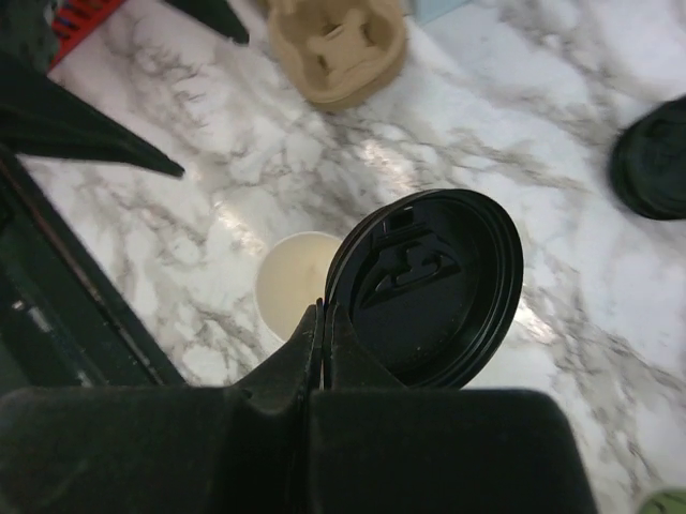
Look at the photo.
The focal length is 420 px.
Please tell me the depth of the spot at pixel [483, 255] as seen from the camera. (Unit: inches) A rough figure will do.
7 inches
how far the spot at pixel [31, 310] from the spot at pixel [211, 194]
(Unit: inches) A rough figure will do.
10 inches
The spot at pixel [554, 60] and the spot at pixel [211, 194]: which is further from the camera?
the spot at pixel [211, 194]
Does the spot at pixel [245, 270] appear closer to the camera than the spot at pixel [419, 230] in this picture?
no
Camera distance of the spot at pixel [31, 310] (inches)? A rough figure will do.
19 inches
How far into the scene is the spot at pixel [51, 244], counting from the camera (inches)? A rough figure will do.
19 inches
